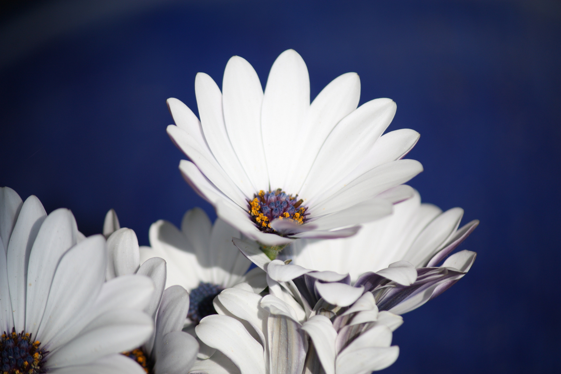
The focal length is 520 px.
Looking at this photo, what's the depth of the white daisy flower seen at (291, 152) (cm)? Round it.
About 12 cm
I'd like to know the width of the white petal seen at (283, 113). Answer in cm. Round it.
About 1 cm
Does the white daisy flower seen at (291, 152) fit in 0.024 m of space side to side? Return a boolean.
False
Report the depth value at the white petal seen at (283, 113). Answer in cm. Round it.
About 12 cm
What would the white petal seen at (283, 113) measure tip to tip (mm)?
About 32 mm
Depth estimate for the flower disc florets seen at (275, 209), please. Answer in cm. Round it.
About 12 cm
